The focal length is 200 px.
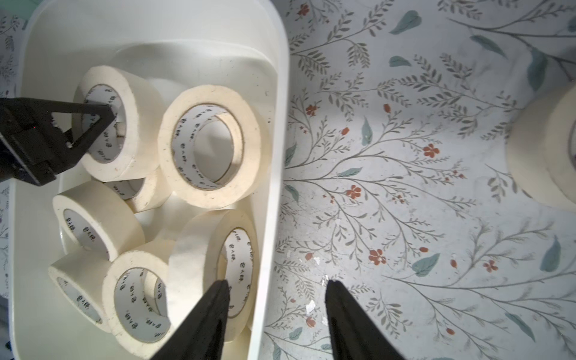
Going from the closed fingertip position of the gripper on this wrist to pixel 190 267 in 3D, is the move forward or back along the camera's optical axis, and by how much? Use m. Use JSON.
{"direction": "forward", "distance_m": 0.070}

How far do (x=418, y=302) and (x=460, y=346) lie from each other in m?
0.058

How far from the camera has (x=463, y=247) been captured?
22.0 centimetres

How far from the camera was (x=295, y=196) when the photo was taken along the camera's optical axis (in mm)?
261

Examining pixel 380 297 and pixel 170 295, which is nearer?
pixel 170 295

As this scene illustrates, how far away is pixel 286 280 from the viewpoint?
267 mm

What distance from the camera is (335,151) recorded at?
0.812 feet

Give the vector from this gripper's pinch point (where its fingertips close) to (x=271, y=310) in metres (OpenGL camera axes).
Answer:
(-0.011, -0.118, -0.179)

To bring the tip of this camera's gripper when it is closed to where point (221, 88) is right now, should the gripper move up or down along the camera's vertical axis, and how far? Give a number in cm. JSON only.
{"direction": "up", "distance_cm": 13.1}

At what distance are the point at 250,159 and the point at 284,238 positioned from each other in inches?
4.78

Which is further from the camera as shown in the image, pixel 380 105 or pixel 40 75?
pixel 40 75

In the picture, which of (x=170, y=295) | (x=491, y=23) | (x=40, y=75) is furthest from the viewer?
(x=40, y=75)

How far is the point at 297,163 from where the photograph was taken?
0.259m

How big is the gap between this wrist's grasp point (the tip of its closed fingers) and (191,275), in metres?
0.102

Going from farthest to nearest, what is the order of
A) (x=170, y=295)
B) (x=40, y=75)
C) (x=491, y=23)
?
1. (x=40, y=75)
2. (x=491, y=23)
3. (x=170, y=295)

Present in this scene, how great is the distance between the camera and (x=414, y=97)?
0.741 ft

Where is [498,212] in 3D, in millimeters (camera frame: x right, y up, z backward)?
(230, -35, -211)

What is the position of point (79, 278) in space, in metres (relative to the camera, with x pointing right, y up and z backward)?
(-0.243, -0.116, -0.245)

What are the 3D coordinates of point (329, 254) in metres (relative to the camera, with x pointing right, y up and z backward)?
(0.063, -0.091, -0.253)

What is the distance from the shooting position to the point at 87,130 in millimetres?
233

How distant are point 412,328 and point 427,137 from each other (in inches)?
8.09

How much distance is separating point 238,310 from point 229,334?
0.085 ft

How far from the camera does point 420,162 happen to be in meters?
0.227

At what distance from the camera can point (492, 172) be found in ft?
0.693

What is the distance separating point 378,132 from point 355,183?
2.42 inches

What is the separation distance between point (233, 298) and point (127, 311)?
0.444 ft

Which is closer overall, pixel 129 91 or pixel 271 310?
pixel 129 91
